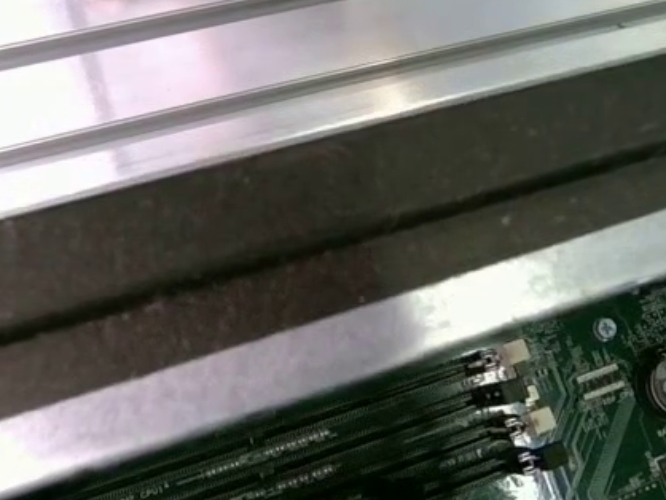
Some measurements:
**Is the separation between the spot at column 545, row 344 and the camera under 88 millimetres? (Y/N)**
N

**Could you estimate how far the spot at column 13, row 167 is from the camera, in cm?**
It's roughly 22.8 centimetres from the lens.

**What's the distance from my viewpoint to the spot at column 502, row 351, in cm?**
Its depth is about 18.5 centimetres.

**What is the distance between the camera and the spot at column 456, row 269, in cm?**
That's 4.9 centimetres.

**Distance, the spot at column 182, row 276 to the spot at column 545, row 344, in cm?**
Somewhere around 17.9 centimetres.

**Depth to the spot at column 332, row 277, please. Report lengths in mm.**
48 millimetres from the camera.

